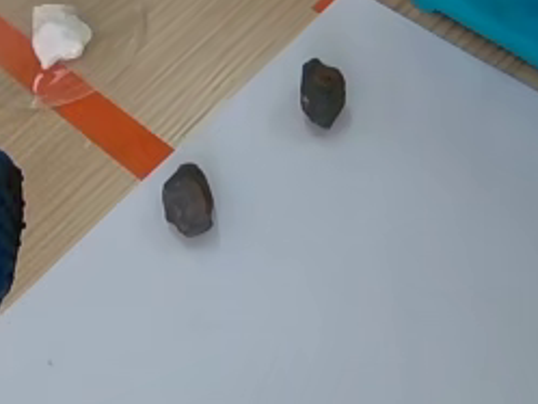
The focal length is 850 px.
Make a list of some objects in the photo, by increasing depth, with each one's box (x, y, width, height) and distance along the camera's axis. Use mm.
- dark brown stone: [162, 162, 52, 76], 331 mm
- dark brown stone: [300, 58, 46, 72], 348 mm
- white chalk piece: [32, 4, 61, 65], 393 mm

